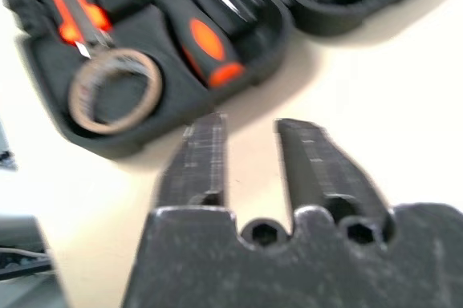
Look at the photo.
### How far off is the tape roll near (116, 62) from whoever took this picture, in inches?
The range from the camera to the tape roll near (116, 62) is 7.2in.

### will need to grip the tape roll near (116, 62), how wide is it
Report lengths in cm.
A grasp on the tape roll near (116, 62) requires a jaw opening of about 5.2cm.

